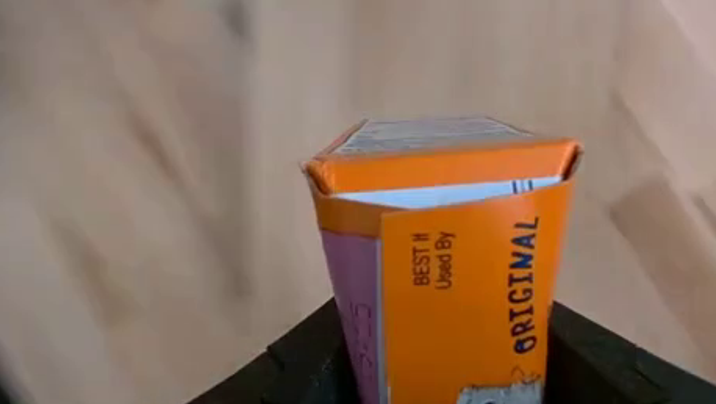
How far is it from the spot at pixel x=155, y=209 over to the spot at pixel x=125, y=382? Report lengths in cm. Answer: About 13.8 cm
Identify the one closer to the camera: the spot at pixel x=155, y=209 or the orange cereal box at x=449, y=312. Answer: The orange cereal box at x=449, y=312
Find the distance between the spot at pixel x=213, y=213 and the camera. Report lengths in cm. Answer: About 36.9 cm
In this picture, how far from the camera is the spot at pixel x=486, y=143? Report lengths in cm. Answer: About 7.0 cm
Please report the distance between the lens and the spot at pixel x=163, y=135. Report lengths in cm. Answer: About 37.7 cm
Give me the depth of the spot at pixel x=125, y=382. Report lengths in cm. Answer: About 39.8 cm
